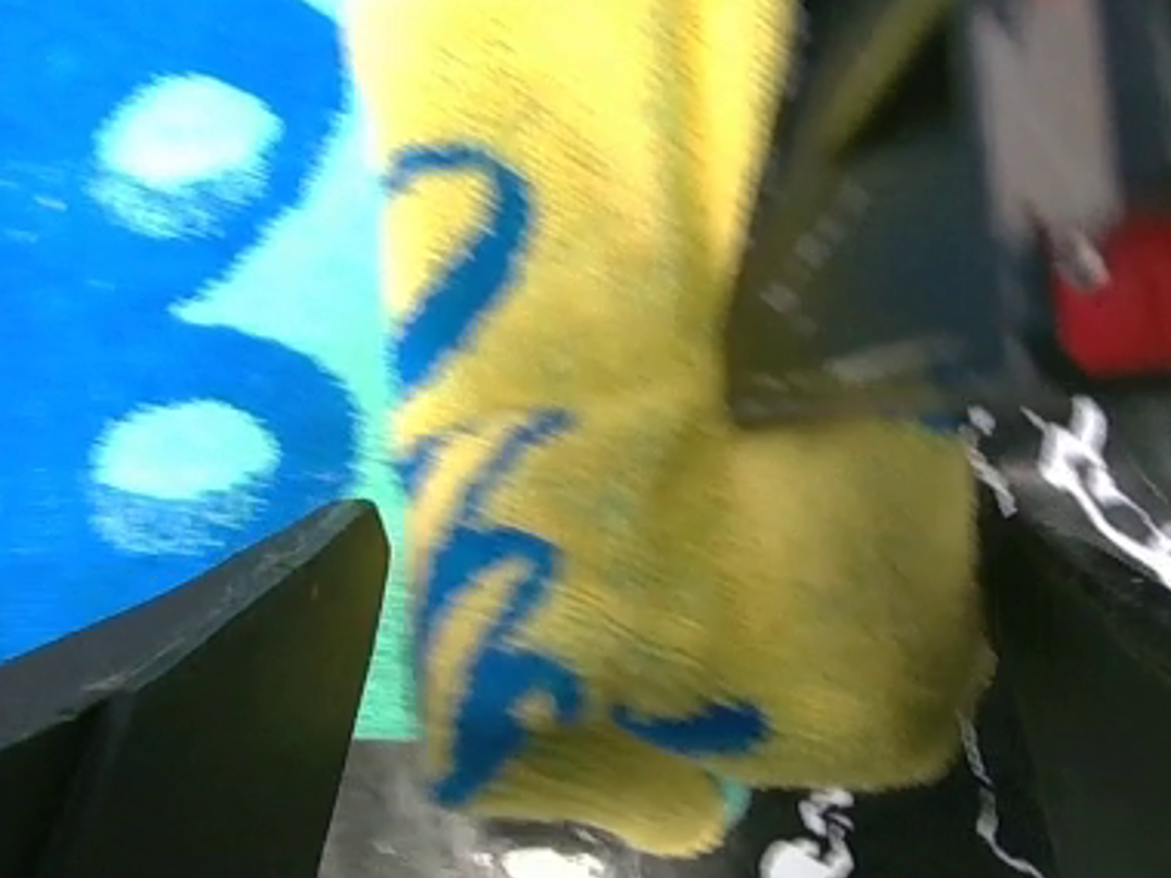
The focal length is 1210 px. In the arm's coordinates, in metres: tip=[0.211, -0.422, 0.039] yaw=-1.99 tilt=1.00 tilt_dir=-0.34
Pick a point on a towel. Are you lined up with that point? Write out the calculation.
Towel: at (676, 608)
Where the gripper would land, going straight down: (688, 552)
Offset right in the image ~ 0.002 m
Offset up in the image ~ -0.006 m
Image right, in the arm's axes = (cos(yaw), sin(yaw)) = (cos(-1.99), sin(-1.99)) = (-0.407, -0.913)
Image up, in the arm's axes = (-sin(yaw), cos(yaw)) = (0.913, -0.407)
Move = offset right * image right + offset up * image up = 0.002 * (-0.407, -0.913) + (-0.006) * (0.913, -0.407) = (-0.006, 0.001) m
Target = tip + move = (0.211, -0.422) + (-0.006, 0.001) = (0.205, -0.421) m
Distance to move = sqrt((-0.006)**2 + 0.001**2) = 0.006 m
Lined up (within 0.02 m)? 0.006 < 0.02, so yes
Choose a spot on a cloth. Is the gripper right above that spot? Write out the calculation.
Cloth: at (53, 321)
Where the gripper would land, going straight down: (688, 552)
Offset right in the image ~ -0.108 m
Offset up in the image ~ 0.035 m
Image right, in the arm's axes = (cos(yaw), sin(yaw)) = (cos(-1.99), sin(-1.99)) = (-0.407, -0.913)
Image up, in the arm's axes = (-sin(yaw), cos(yaw)) = (0.913, -0.407)
Move = offset right * image right + offset up * image up = -0.108 * (-0.407, -0.913) + 0.035 * (0.913, -0.407) = (0.076, 0.084) m
Target = tip + move = (0.211, -0.422) + (0.076, 0.084) = (0.287, -0.338) m
Distance to move = sqrt(0.076**2 + 0.084**2) = 0.113 m
Lined up (within 0.02 m)? 0.113 >= 0.02, so no
